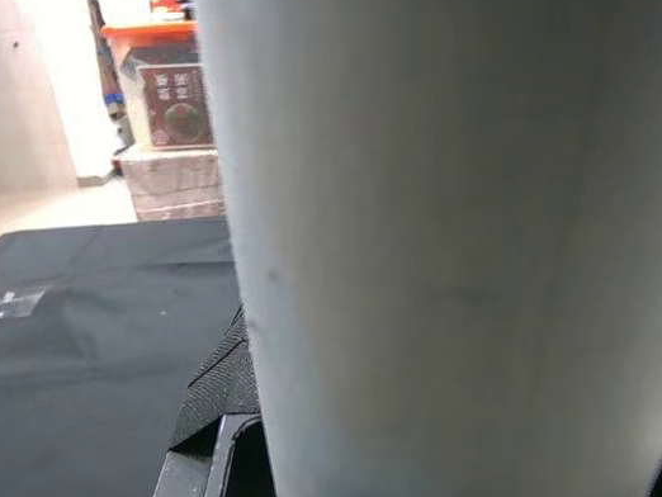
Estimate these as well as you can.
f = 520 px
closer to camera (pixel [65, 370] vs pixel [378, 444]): pixel [378, 444]
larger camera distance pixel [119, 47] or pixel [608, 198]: pixel [119, 47]
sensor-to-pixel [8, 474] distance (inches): 14
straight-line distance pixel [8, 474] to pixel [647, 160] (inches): 17
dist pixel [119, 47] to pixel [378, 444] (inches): 50
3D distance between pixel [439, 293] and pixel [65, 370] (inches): 19
